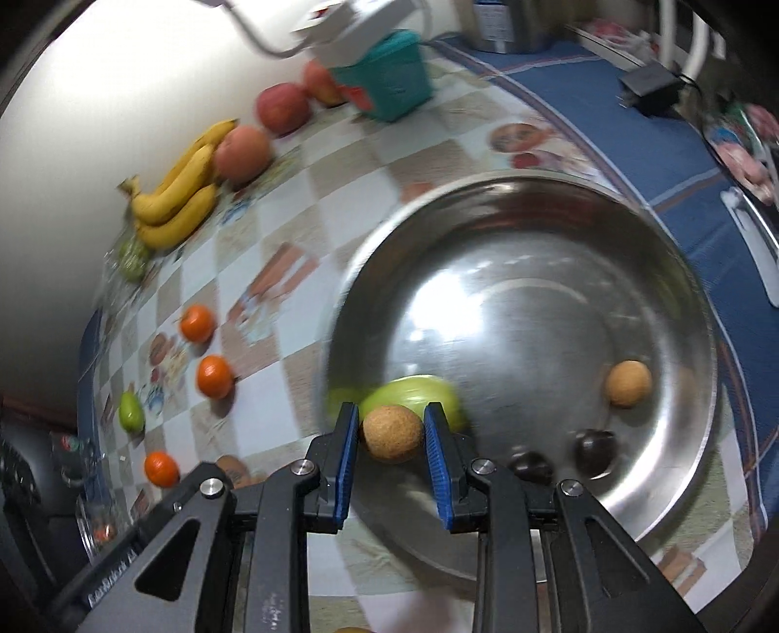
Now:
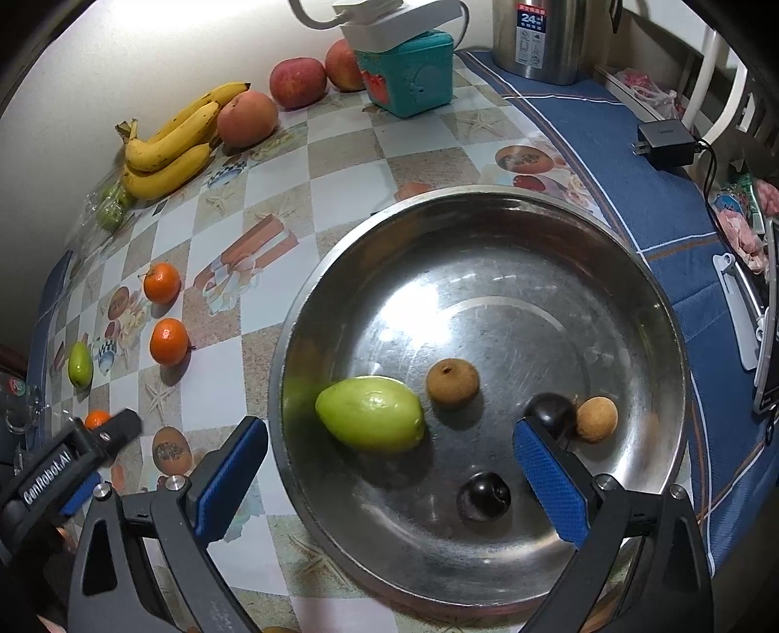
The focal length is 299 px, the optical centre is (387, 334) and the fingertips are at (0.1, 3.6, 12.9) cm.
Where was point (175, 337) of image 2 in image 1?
[219, 372]
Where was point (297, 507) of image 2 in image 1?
[353, 508]
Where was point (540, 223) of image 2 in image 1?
[543, 200]
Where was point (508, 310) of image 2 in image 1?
[529, 291]
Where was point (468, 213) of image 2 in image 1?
[472, 203]
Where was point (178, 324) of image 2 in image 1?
[220, 359]
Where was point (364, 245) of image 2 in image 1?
[381, 253]
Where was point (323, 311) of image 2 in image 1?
[354, 323]
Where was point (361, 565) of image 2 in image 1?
[424, 556]
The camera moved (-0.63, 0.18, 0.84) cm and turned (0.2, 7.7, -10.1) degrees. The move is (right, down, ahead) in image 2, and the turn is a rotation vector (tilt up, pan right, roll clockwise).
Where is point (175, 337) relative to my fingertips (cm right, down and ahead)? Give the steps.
Match in image 1: (219, 372)
Lens distortion: too large to triangulate
Depth by eye: about 17.8 cm
Right of the camera: about -15.5 cm
Down from the camera: about 0.2 cm
From the fingertips = (right, down, depth) - fingertips = (-15.5, 0.2, 17.8) - (0.1, 3.6, 12.9) = (-15.6, -3.4, 4.9) cm
Would closing now pinch that exact spot? no
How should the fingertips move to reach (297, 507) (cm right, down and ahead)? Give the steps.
Match in image 1: (353, 508)
Lens distortion: too large to triangulate
Depth by eye: about 12.2 cm
Right of the camera: about -4.4 cm
Down from the camera: about 8.3 cm
From the fingertips = (right, down, depth) - fingertips = (-4.4, 8.3, 12.2) - (0.1, 3.6, 12.9) = (-4.5, 4.7, -0.7) cm
Would closing now pinch that exact spot? no
